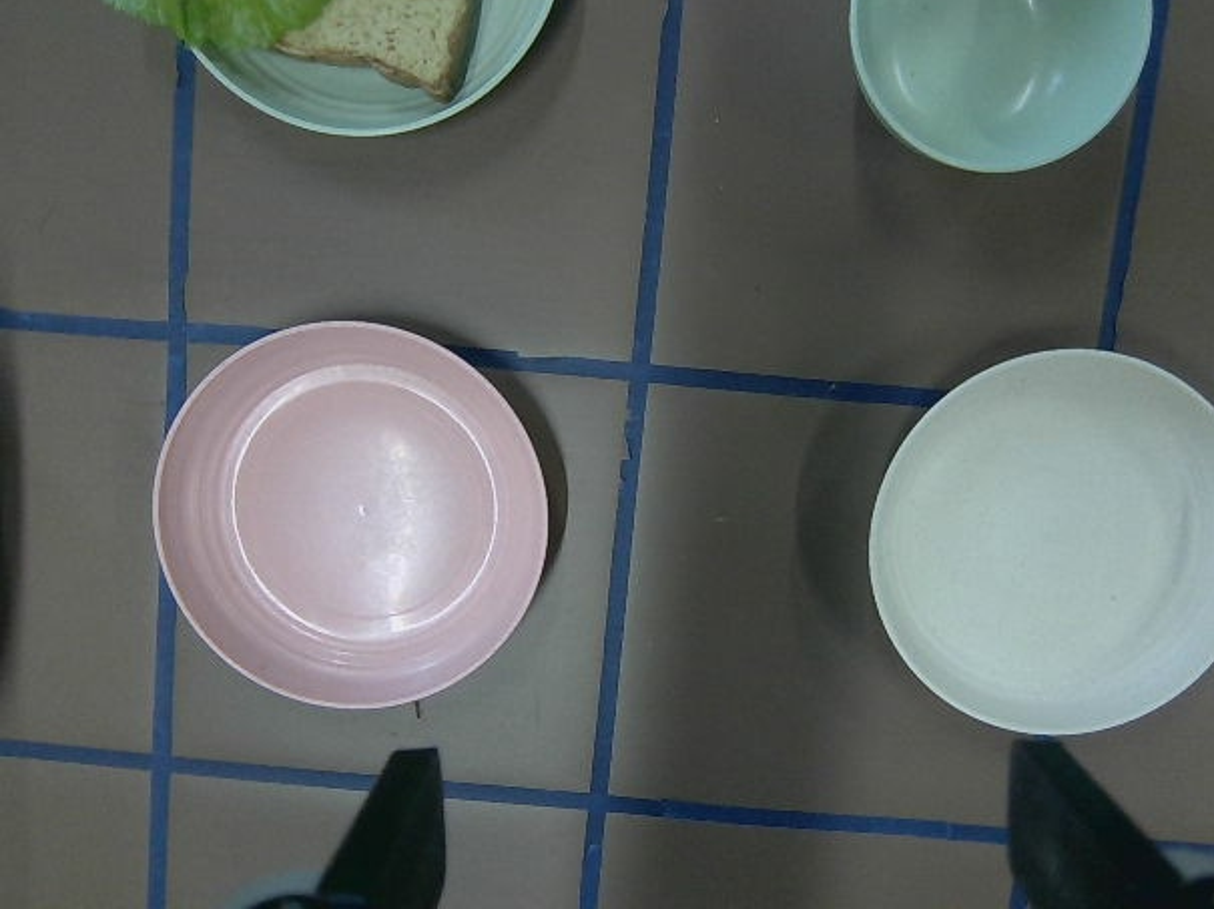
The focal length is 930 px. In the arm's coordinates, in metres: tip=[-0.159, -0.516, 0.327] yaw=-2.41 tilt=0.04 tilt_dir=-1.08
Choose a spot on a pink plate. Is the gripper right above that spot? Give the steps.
Pink plate: at (350, 506)
Going straight down, the gripper lands at: (669, 492)
Offset right in the image ~ -0.172 m
Offset up in the image ~ -0.004 m
Image right, in the arm's axes = (cos(yaw), sin(yaw)) = (cos(-2.41), sin(-2.41)) = (-0.744, -0.668)
Image up, in the arm's axes = (-sin(yaw), cos(yaw)) = (0.668, -0.744)
Move = offset right * image right + offset up * image up = -0.172 * (-0.744, -0.668) + (-0.004) * (0.668, -0.744) = (0.125, 0.118) m
Target = tip + move = (-0.159, -0.516) + (0.125, 0.118) = (-0.034, -0.398) m
Length of the move = sqrt(0.125**2 + 0.118**2) = 0.172 m
Lined up (within 0.02 m)? 0.172 >= 0.02, so no
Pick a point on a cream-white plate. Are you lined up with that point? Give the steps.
Cream-white plate: at (1068, 526)
Going straight down, the gripper lands at: (669, 492)
Offset right in the image ~ 0.210 m
Offset up in the image ~ -0.022 m
Image right, in the arm's axes = (cos(yaw), sin(yaw)) = (cos(-2.41), sin(-2.41)) = (-0.744, -0.668)
Image up, in the arm's axes = (-sin(yaw), cos(yaw)) = (0.668, -0.744)
Move = offset right * image right + offset up * image up = 0.210 * (-0.744, -0.668) + (-0.022) * (0.668, -0.744) = (-0.171, -0.124) m
Target = tip + move = (-0.159, -0.516) + (-0.171, -0.124) = (-0.330, -0.640) m
Length of the move = sqrt((-0.171)**2 + (-0.124)**2) = 0.211 m
Lined up (within 0.02 m)? 0.211 >= 0.02, so no
